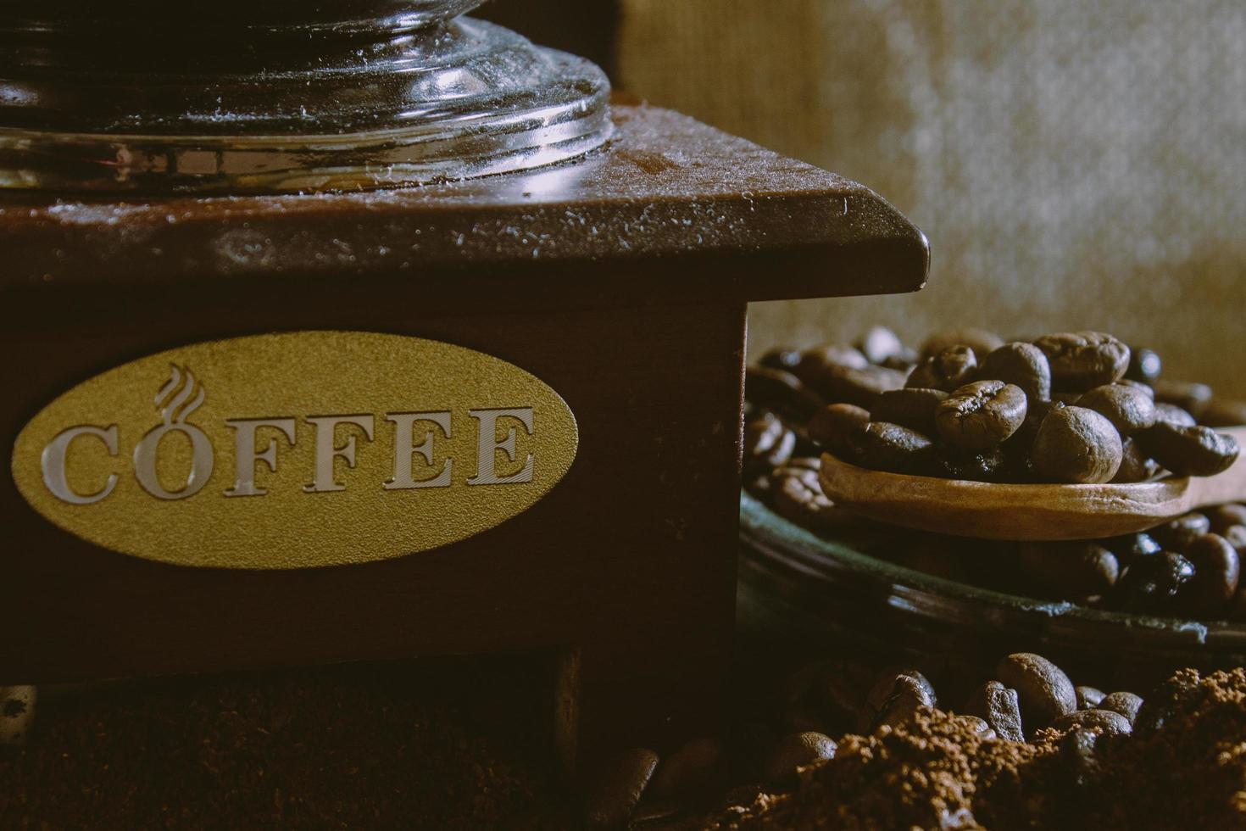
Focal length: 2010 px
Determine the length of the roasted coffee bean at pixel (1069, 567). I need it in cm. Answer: 1.1
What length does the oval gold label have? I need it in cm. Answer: 5.3
